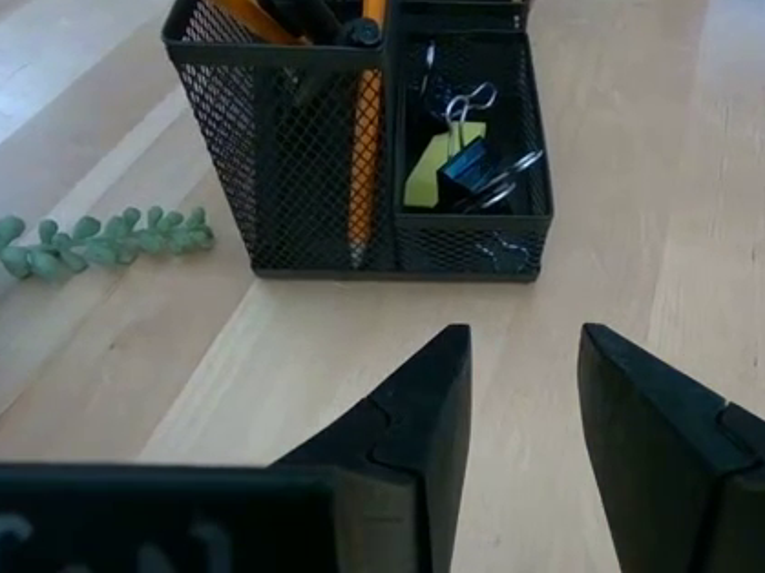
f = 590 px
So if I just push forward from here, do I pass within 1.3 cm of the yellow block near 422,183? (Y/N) N
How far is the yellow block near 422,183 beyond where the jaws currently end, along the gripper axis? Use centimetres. 12.0 cm
